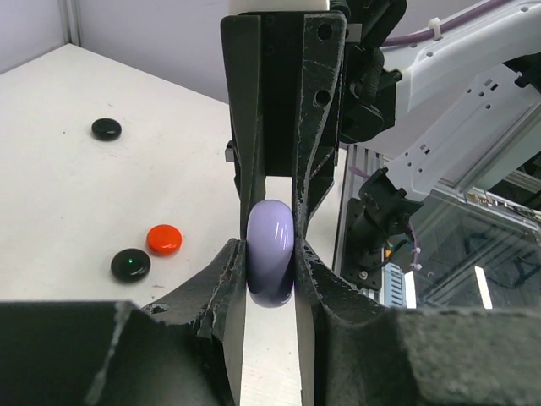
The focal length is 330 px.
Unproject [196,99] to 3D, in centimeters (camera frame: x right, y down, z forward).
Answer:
(-17.0, -24.4, 75.6)

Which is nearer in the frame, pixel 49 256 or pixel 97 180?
pixel 49 256

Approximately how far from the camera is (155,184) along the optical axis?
1.816ft

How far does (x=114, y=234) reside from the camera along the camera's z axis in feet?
1.54

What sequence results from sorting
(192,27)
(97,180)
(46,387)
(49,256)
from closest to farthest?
(46,387) → (49,256) → (97,180) → (192,27)

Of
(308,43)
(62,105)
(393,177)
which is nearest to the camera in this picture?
(308,43)

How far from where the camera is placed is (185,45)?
751mm

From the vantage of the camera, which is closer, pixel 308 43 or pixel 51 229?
pixel 308 43

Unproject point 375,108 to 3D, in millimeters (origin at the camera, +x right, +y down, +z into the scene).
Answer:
(95, -89, 300)

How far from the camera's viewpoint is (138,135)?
0.62 m

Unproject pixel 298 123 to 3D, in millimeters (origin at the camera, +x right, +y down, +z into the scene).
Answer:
(14, -42, 168)

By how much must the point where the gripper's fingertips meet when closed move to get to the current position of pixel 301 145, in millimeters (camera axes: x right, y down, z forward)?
(15, -48, 16)

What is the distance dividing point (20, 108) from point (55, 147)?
122mm

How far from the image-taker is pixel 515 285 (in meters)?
0.65

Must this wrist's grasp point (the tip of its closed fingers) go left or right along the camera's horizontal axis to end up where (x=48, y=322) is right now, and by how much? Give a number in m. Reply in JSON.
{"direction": "left", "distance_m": 0.022}

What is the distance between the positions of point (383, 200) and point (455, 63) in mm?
223

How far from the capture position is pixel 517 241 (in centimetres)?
75.8

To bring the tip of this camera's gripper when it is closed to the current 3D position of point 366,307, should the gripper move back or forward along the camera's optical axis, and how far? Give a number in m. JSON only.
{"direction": "back", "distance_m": 0.075}

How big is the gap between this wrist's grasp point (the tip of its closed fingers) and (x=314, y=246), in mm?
420

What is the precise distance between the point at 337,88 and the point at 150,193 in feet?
1.40

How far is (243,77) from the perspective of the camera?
17.6 centimetres

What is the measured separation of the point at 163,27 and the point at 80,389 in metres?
0.85

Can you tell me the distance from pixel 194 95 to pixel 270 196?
0.34 metres

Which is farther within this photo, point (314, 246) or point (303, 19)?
point (314, 246)

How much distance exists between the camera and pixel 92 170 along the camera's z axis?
0.54 meters

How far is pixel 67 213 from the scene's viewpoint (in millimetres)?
471

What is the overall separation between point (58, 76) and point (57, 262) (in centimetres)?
45.4
